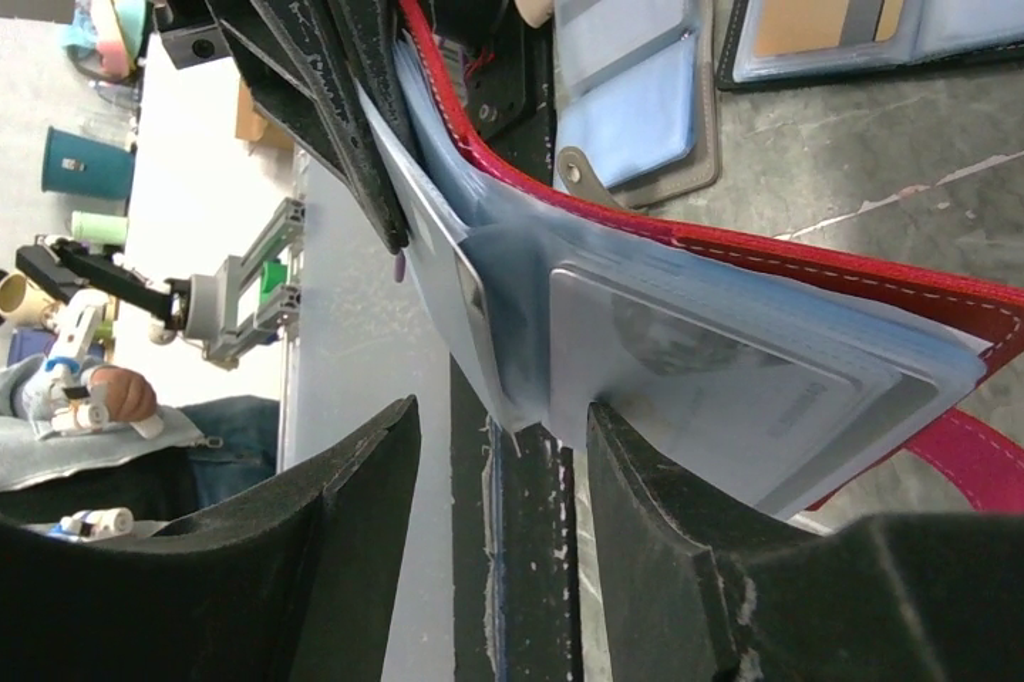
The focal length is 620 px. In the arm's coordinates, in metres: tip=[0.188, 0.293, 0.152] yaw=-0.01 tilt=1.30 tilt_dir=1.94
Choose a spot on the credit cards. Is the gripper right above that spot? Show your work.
Credit cards: pixel (720, 372)
Going straight down, the gripper lands at: (527, 417)
Offset right in the picture ≈ 0.054 m
Offset up in the picture ≈ 0.005 m
Picture right, in the arm's axes = (cos(yaw), sin(yaw)) = (cos(-0.01), sin(-0.01)) = (1.000, -0.010)
Picture up, in the arm's axes = (-sin(yaw), cos(yaw)) = (0.010, 1.000)
Move = offset right × picture right + offset up × picture up = 0.054 × (1.000, -0.010) + 0.005 × (0.010, 1.000) = (0.054, 0.004) m
Goal = tip + move = (0.188, 0.293) + (0.054, 0.004) = (0.242, 0.297) m
Length of the move = √(0.054² + 0.004²) = 0.054 m
Lined up (within 0.02 m)? 0.054 ≥ 0.02, so no
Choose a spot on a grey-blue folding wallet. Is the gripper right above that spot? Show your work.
Grey-blue folding wallet: pixel (635, 100)
Going straight down, the gripper lands at: (527, 417)
Offset right in the picture ≈ -0.063 m (measured in the arm's xy plane; from this camera angle, the point appears right of the landing spot)
Offset up in the picture ≈ 0.172 m
Picture right, in the arm's axes = (cos(yaw), sin(yaw)) = (cos(-0.01), sin(-0.01)) = (1.000, -0.010)
Picture up, in the arm's axes = (-sin(yaw), cos(yaw)) = (0.010, 1.000)
Move = offset right × picture right + offset up × picture up = -0.063 × (1.000, -0.010) + 0.172 × (0.010, 1.000) = (-0.061, 0.173) m
Goal = tip + move = (0.188, 0.293) + (-0.061, 0.173) = (0.127, 0.466) m
Length of the move = √((-0.061)² + 0.173²) = 0.183 m
Lined up (within 0.02 m)? 0.183 ≥ 0.02, so no
